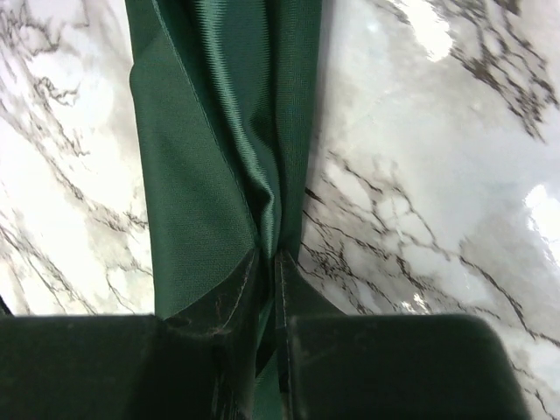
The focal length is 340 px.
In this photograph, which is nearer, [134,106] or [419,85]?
[419,85]

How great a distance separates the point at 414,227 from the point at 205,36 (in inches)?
3.94

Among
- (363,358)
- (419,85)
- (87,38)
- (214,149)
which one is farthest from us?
(87,38)

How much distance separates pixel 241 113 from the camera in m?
0.12

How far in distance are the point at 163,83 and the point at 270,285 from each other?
0.09 m

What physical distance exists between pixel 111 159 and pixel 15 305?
20.1 cm

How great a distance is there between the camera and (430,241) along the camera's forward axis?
0.13 meters

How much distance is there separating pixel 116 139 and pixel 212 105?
0.08 meters

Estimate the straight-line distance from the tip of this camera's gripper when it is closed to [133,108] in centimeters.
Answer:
9.9

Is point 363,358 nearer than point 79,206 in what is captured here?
Yes

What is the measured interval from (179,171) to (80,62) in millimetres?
89

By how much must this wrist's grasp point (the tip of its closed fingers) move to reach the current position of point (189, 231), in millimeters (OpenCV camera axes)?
(-34, -11, 1)

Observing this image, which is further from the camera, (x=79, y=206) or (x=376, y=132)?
(x=79, y=206)

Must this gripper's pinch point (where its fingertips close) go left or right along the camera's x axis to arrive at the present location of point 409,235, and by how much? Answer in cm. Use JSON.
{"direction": "right", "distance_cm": 5.4}

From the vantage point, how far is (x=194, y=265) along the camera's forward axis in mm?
154

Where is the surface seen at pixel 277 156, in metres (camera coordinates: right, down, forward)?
(-0.002, -0.021, 0.128)

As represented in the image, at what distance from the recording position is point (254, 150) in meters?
0.12

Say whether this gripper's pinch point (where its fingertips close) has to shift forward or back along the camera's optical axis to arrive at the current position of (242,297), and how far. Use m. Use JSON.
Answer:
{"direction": "back", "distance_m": 0.053}

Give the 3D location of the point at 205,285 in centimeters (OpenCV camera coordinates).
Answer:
(-3.5, 3.3, 15.5)

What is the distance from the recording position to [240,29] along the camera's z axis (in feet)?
0.38

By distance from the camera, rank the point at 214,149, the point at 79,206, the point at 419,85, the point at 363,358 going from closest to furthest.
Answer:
the point at 363,358 < the point at 419,85 < the point at 214,149 < the point at 79,206

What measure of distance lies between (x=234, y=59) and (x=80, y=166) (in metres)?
0.13

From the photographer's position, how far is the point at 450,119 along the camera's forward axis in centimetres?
11.1

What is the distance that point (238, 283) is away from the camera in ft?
0.34

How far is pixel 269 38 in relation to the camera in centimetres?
11.9

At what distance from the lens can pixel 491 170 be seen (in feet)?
0.36

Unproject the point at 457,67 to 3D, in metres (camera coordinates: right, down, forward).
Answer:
(0.055, -0.045, 0.106)
